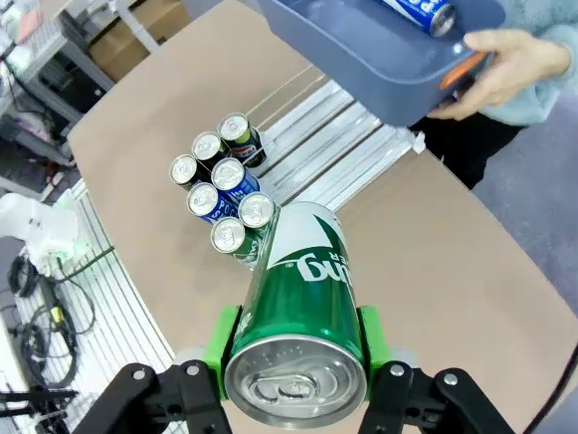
Question: 3000 millimeters: is the spot at x=70, y=48 farther than that from the camera? Write 1 for yes and 0 for no.
Answer: 0

Question: Give me the depth of the spot at x=412, y=201. Measure in mm. Number only.
Answer: 585

Question: Work out whether the spot at x=108, y=203 or the spot at x=336, y=149 is the more distant one.
Answer: spot at x=108, y=203

Question: Depth difference? the spot at x=14, y=56 vs. the spot at x=381, y=127. Measure in mm. Number only.
Answer: 591

Question: How distant is the spot at x=207, y=264 from the spot at x=14, y=56 (mm)? Number only.
Answer: 1559

Question: Find the depth of the spot at x=207, y=264. Measure in mm. Number only.
Answer: 644

